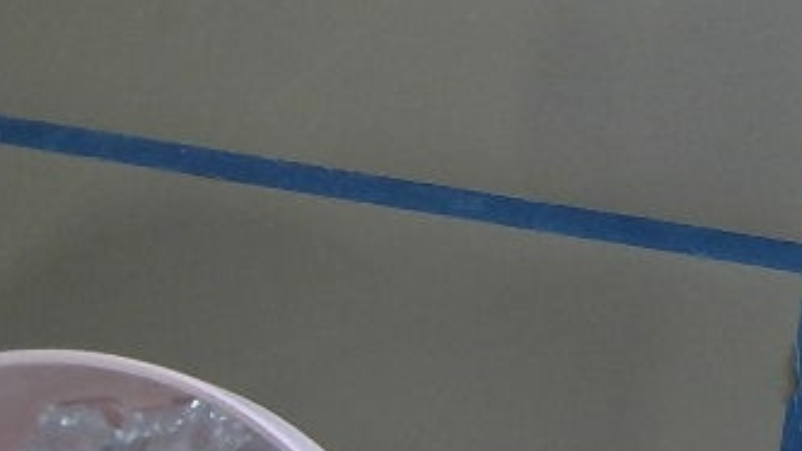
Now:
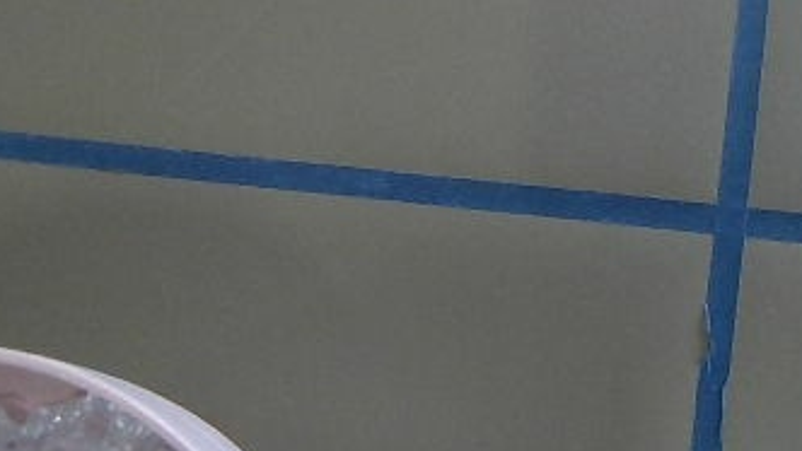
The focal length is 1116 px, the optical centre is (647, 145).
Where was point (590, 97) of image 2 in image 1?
[690, 131]
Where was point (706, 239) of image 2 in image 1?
[799, 279]
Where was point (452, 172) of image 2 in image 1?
[549, 197]
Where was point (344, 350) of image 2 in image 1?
[433, 369]
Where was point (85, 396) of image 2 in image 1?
[189, 404]
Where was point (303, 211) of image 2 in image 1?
[398, 227]
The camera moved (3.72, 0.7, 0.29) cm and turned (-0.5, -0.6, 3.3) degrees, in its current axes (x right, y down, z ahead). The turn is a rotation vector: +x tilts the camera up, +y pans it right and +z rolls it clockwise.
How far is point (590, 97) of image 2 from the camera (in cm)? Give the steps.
Same point in image 1: (690, 131)
Lens distortion: small
With the camera's turn undone = (690, 131) rotated by (0.5, 0.6, -3.3) degrees = (701, 118)
Disparity in x = 701 − 590 = 111 px
Pixels from centre = 701 − 647 = 54 px
Depth = (focal length × move right − pixels from centre × move ahead) / disparity = (1116 × 3.72 − 54 × 0.29) / 111 = (4151.52 − 15.66) / 111 = 4135.86 / 111 = 37.3 cm
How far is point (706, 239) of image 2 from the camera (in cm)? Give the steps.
Same point in image 1: (799, 279)
Lens distortion: small
With the camera's turn undone = (799, 279) rotated by (0.5, 0.6, -3.3) degrees = (818, 260)
Disparity in x = 818 − 706 = 112 px
Pixels from centre = 818 − 647 = 171 px
Depth = (focal length × move right − pixels from centre × move ahead) / disparity = (1116 × 3.72 − 171 × 0.29) / 112 = (4151.52 − 49.59) / 112 = 4101.93 / 112 = 36.6 cm
